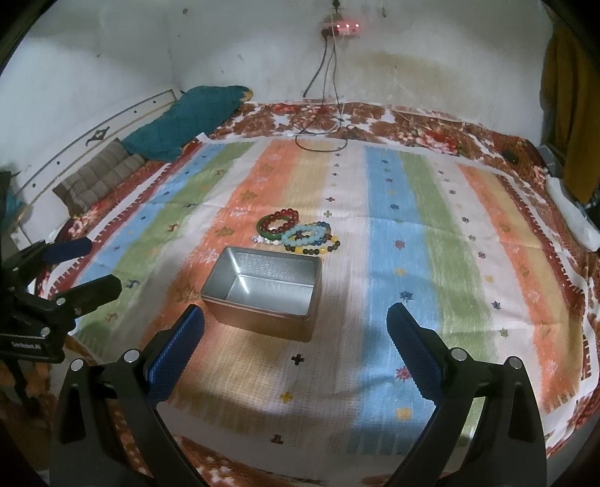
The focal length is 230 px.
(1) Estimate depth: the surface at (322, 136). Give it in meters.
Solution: 0.763
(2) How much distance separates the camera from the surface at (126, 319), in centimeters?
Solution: 29.0
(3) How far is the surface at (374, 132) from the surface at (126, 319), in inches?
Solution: 36.7
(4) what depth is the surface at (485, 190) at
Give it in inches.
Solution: 20.5
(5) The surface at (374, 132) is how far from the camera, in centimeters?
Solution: 77.3
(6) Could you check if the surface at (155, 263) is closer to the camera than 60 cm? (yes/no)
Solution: Yes
